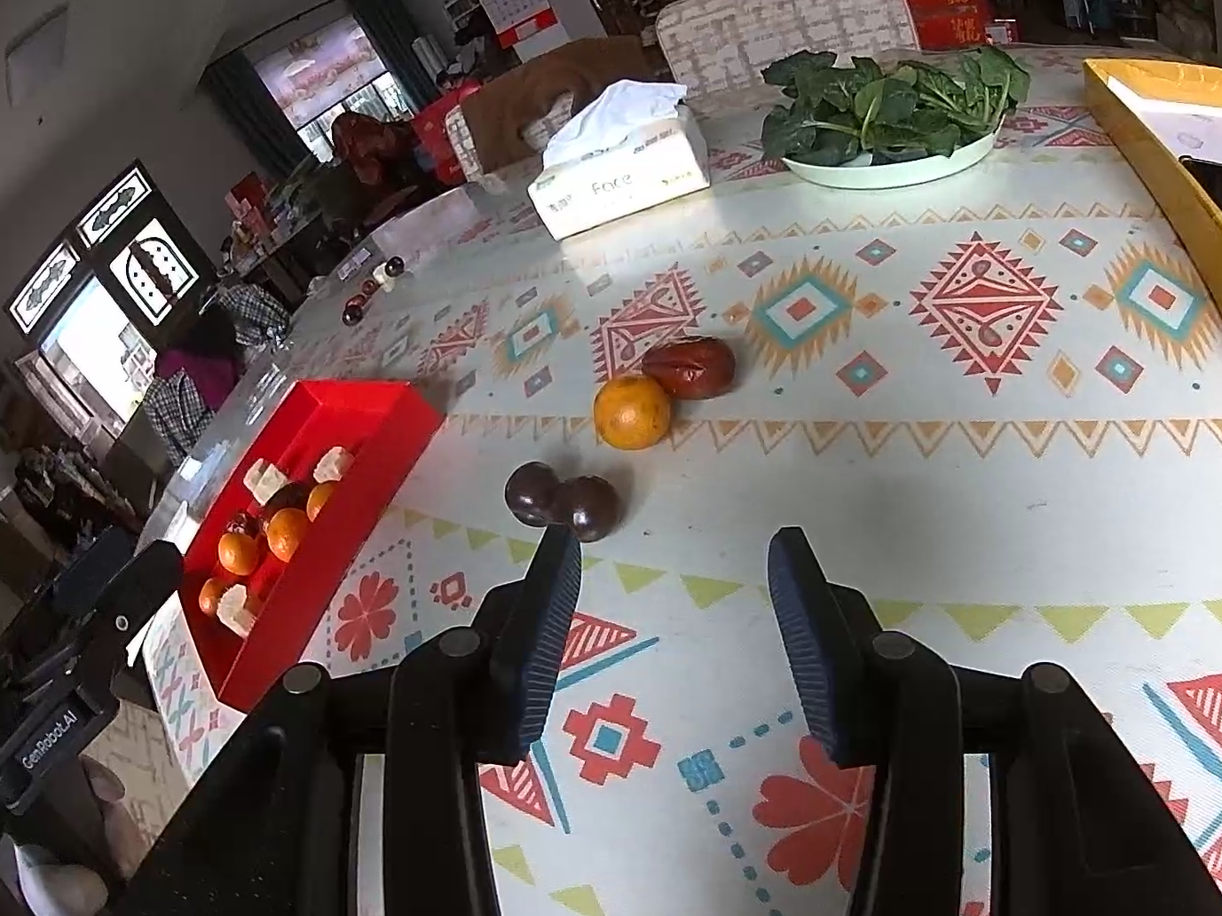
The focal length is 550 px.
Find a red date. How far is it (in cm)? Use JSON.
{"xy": [688, 367], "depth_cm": 22.7}
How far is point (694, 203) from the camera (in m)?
0.40
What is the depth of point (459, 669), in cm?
6.9
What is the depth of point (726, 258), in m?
0.32
